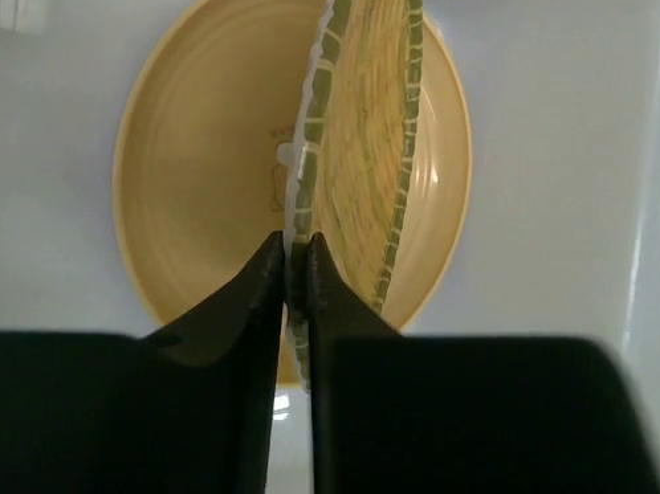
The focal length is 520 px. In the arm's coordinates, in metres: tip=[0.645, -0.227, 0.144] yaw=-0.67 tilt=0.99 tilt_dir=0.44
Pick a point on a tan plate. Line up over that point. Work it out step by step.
Tan plate: at (212, 106)
Spot straight below the gripper: (192, 213)
Error right in the picture: about 0.007 m
Error up in the picture: about 0.045 m
Picture right, in the arm's axes = (cos(yaw), sin(yaw)) = (cos(-0.67), sin(-0.67)) = (0.784, -0.621)
Picture up, in the arm's axes = (-sin(yaw), cos(yaw)) = (0.621, 0.784)
Move = error right * picture right + error up * picture up = 0.007 * (0.784, -0.621) + 0.045 * (0.621, 0.784) = (0.033, 0.031) m
Target = tip + move = (0.645, -0.227) + (0.033, 0.031) = (0.678, -0.196) m
Distance to move = sqrt(0.033^2 + 0.031^2) = 0.045 m
Already lined up (within 0.02 m)? 0.045 >= 0.02, so no
